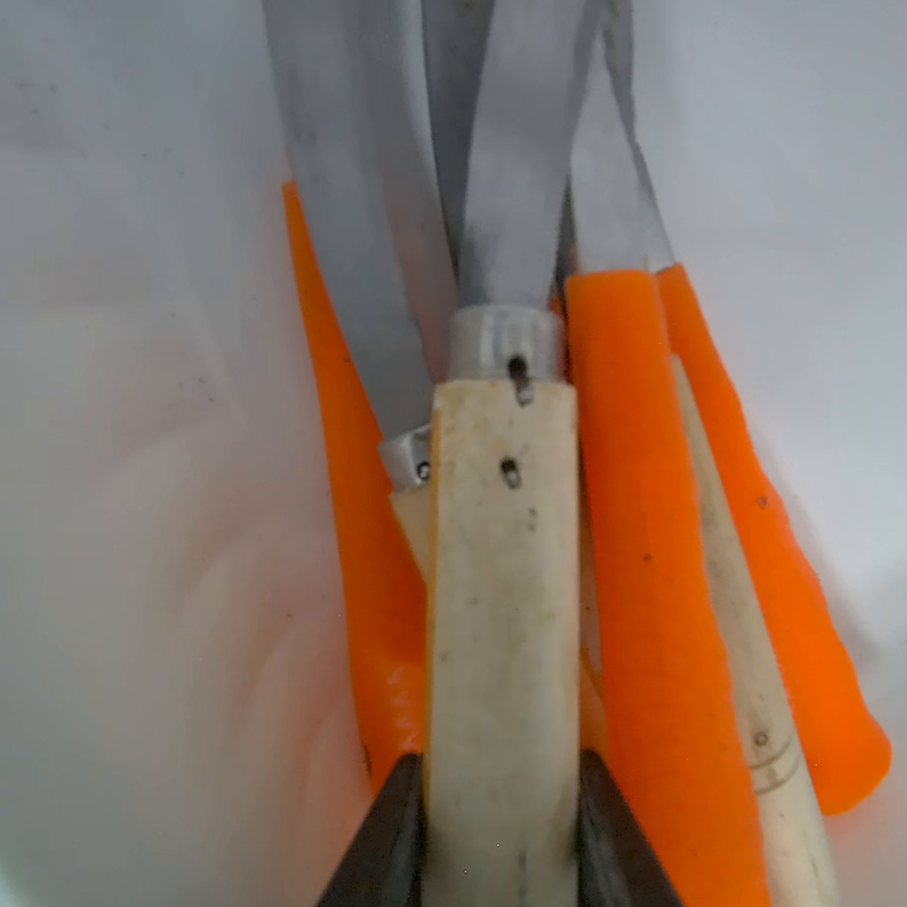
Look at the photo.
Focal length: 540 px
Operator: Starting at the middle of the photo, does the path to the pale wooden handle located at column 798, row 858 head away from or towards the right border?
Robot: Towards
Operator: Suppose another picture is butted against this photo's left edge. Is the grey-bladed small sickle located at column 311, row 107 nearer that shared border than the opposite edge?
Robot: Yes
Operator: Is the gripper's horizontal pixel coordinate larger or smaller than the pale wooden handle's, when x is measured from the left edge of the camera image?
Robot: Smaller
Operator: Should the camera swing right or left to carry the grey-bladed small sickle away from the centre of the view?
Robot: Right
